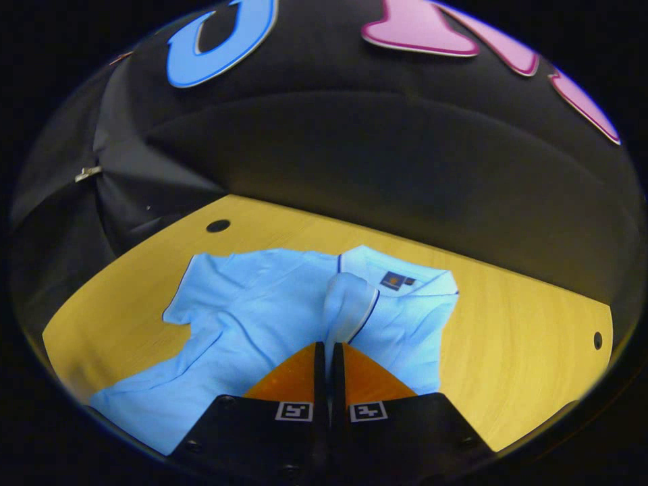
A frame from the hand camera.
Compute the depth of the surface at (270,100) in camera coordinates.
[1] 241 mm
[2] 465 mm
[1] 241 mm

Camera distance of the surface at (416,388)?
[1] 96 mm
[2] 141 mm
[2] 141 mm

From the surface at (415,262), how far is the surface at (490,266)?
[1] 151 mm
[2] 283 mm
[1] 151 mm

